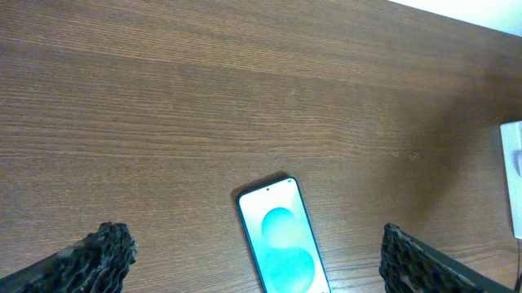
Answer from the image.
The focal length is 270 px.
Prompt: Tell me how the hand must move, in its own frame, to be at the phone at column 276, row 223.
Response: Right: 1.7 centimetres, down: 13.5 centimetres, forward: 15.8 centimetres.

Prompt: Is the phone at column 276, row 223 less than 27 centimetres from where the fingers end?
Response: Yes.

